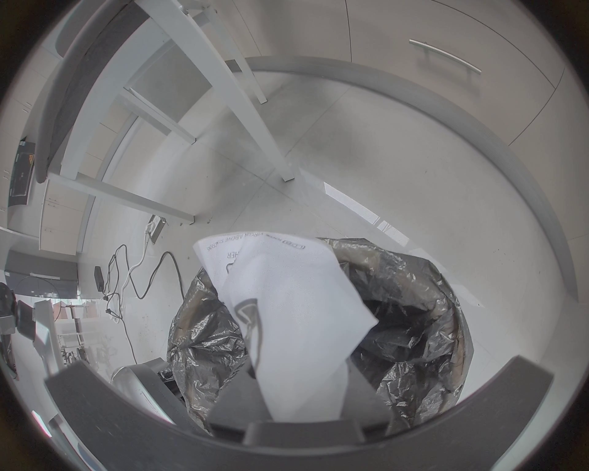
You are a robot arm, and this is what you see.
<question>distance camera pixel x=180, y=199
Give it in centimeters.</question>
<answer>about 48.7 cm</answer>
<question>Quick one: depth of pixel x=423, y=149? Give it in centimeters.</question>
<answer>about 30.7 cm</answer>
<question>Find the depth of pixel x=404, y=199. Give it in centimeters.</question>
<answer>about 30.6 cm</answer>
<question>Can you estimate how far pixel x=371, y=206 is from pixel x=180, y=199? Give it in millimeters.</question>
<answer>about 604 mm</answer>
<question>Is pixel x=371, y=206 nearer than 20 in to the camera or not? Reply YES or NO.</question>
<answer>YES</answer>
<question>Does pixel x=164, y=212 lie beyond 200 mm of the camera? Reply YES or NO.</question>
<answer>YES</answer>
